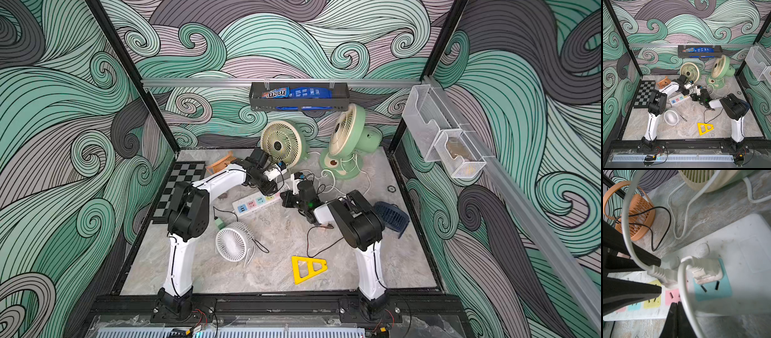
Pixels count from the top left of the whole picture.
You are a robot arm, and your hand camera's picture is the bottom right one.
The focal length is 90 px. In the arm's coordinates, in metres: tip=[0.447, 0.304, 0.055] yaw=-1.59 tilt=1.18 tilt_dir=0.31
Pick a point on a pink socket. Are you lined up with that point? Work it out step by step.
Pink socket: pixel (671, 297)
Spot straight below the gripper: (697, 310)
Gap right in the picture ≈ -0.013 m
Gap up in the picture ≈ 0.011 m
Picture right, in the arm's axes = (cos(yaw), sin(yaw)) = (cos(-1.59), sin(-1.59)) = (-0.019, -1.000)
Picture up, in the arm's axes = (-sin(yaw), cos(yaw)) = (1.000, -0.019)
Move = gap right × picture right + gap up × picture up = -0.013 × (-0.019, -1.000) + 0.011 × (1.000, -0.019) = (0.011, 0.013) m
Goal = tip + move = (0.447, 0.304) + (0.011, 0.013) = (0.458, 0.317) m
Distance to move = √(0.011² + 0.013²) = 0.017 m
Lined up (within 0.02 m)? 0.017 < 0.02, so yes
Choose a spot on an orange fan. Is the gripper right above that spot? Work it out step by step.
Orange fan: pixel (639, 216)
Spot straight below the gripper: (697, 310)
Gap right in the picture ≈ -0.132 m
Gap up in the picture ≈ 0.234 m
Picture right, in the arm's axes = (cos(yaw), sin(yaw)) = (cos(-1.59), sin(-1.59)) = (-0.019, -1.000)
Picture up, in the arm's axes = (-sin(yaw), cos(yaw)) = (1.000, -0.019)
Move = gap right × picture right + gap up × picture up = -0.132 × (-0.019, -1.000) + 0.234 × (1.000, -0.019) = (0.237, 0.128) m
Goal = tip + move = (0.447, 0.304) + (0.237, 0.128) = (0.684, 0.432) m
Distance to move = √(0.237² + 0.128²) = 0.269 m
Lined up (within 0.02 m)? 0.269 ≥ 0.02, so no
